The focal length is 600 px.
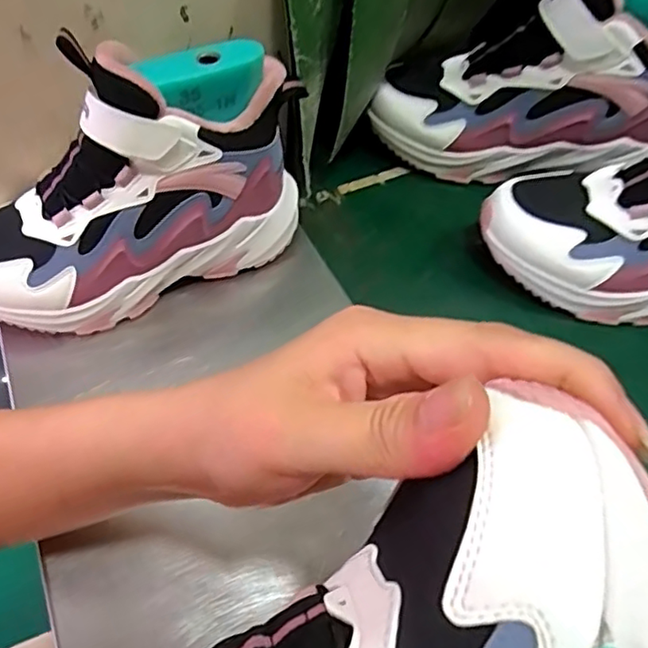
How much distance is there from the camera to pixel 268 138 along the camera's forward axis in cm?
38.9

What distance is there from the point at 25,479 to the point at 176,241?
0.625 feet

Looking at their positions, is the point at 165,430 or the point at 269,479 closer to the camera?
the point at 269,479

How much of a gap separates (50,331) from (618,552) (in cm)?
33.7

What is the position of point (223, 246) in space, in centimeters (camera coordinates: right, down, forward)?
(-7.2, -5.1, 40.5)

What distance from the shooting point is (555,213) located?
1.502ft

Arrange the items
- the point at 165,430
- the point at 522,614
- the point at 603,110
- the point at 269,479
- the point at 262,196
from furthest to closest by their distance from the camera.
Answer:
the point at 603,110 > the point at 262,196 > the point at 165,430 > the point at 269,479 > the point at 522,614

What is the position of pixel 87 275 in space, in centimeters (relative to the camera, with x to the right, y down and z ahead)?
(-15.2, -3.1, 36.2)

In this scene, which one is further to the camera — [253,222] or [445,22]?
[445,22]

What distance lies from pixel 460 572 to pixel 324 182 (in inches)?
16.96

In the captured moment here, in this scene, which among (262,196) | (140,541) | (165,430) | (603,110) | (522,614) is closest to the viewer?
(522,614)

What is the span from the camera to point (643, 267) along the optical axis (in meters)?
0.447

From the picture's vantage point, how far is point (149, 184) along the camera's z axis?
1.165 ft

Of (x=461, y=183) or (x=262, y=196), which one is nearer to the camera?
(x=262, y=196)

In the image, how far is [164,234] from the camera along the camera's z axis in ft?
1.227

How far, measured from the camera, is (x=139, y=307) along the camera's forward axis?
0.396 m

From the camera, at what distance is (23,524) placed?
0.250 metres

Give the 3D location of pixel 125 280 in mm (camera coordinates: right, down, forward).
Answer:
(-132, -28, 375)

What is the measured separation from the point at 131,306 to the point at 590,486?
310 millimetres

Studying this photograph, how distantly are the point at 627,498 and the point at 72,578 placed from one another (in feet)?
0.860

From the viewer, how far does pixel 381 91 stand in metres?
0.532

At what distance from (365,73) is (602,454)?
1.242ft

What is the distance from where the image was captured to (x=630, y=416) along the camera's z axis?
0.167 m
